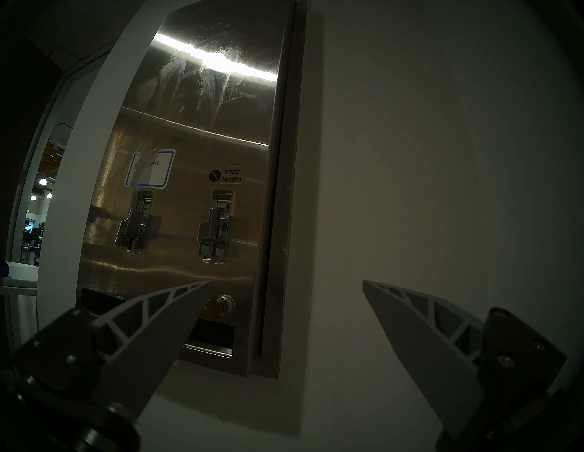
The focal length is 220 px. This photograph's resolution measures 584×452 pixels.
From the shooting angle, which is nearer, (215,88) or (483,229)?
(483,229)

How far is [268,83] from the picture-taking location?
0.288 metres

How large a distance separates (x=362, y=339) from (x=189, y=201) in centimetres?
27.1

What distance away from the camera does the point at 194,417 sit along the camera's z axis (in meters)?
0.265

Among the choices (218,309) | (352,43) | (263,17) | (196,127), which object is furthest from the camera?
(352,43)

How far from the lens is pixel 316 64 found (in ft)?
1.147

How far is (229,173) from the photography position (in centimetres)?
27.0

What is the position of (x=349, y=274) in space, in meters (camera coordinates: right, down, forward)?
(0.076, 0.062, 0.270)

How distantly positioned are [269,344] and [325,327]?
73mm

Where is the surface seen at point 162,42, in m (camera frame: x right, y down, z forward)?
(-0.256, -0.370, 0.374)

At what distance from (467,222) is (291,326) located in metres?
0.257

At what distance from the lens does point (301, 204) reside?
0.301 m

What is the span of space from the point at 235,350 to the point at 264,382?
0.266 ft

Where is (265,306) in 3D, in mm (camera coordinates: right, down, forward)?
(-29, 104, 278)

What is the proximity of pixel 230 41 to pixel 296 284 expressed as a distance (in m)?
0.399

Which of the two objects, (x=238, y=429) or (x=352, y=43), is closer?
(x=238, y=429)

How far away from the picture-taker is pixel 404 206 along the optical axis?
0.900 feet

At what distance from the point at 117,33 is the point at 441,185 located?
1.996m

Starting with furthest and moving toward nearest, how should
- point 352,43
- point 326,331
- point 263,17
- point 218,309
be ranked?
point 352,43 > point 263,17 > point 326,331 > point 218,309

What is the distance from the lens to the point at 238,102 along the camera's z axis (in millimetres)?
290

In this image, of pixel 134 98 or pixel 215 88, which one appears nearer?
pixel 215 88

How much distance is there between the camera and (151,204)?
0.941ft

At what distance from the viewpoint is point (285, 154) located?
318 millimetres
